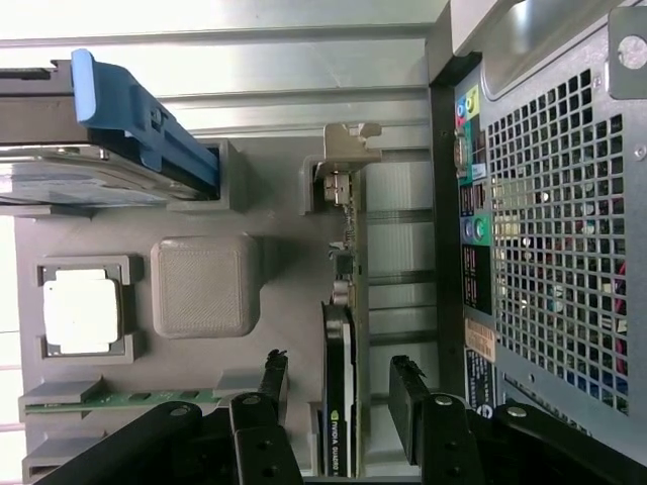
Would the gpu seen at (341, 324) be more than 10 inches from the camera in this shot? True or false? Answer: false
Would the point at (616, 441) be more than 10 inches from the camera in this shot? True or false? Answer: false
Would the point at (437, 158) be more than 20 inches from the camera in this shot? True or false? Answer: false
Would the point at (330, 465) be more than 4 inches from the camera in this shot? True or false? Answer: true
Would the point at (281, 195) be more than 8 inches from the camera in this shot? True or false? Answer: true
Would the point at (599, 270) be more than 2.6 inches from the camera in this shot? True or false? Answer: true
